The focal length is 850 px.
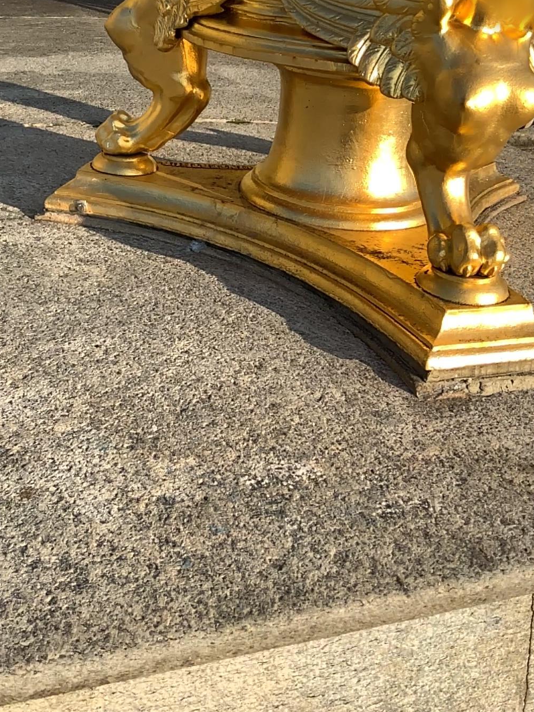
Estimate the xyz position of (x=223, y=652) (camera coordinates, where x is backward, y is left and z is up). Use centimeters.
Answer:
(-65, 3, -22)

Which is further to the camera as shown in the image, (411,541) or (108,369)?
(108,369)

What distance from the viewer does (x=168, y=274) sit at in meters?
1.17

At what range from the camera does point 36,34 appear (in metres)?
2.68

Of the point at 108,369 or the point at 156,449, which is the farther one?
the point at 108,369

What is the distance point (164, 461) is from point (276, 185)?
568mm

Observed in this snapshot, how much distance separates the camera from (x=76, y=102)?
199 cm

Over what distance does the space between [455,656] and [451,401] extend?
0.29 metres

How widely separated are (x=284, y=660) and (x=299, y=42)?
0.70 metres

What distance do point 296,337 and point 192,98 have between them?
1.57 ft

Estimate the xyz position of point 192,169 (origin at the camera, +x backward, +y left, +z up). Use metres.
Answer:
(-1.36, 0.12, 0.30)

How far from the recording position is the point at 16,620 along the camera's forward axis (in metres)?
0.63

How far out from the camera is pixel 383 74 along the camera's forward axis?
0.98m

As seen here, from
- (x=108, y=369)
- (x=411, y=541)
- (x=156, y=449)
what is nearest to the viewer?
(x=411, y=541)

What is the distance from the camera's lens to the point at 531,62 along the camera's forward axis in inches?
37.3

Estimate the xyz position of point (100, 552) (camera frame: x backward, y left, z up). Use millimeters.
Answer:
(-695, 135, -159)

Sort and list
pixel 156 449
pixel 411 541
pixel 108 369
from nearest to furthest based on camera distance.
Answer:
pixel 411 541 → pixel 156 449 → pixel 108 369

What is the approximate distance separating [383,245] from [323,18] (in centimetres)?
30

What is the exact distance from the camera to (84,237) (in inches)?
49.8

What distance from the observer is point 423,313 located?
99cm

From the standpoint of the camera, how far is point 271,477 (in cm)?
80

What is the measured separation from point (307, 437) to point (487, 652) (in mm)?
368

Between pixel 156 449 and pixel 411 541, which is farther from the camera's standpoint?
pixel 156 449
